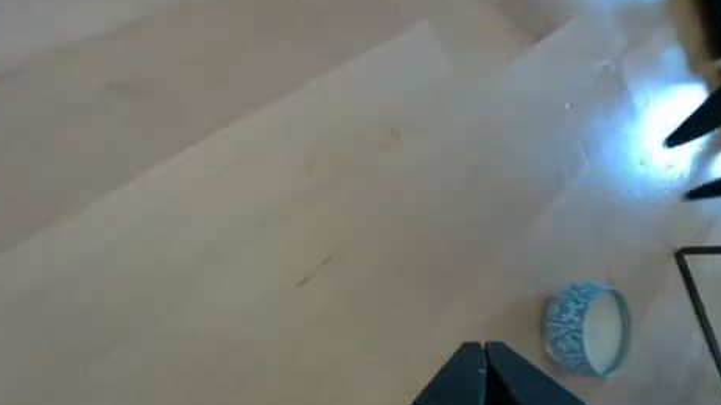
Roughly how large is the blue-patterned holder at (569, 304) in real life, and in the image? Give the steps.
Real span: about 5.8 cm
Opposite edges: (587, 284), (587, 374)
Span in the image = 374 - 284 = 90 px
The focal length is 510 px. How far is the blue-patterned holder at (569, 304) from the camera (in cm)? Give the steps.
Distance from the camera = focal length * real span / span in the image = 510 * 5.8 / 90 = 32.9 cm
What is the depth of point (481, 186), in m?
0.310
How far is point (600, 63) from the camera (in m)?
0.390
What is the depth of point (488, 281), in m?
0.312
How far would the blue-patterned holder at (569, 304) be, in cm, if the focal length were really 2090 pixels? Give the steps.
Distance from the camera = focal length * real span / span in the image = 2090 * 5.8 / 90 = 134.7 cm
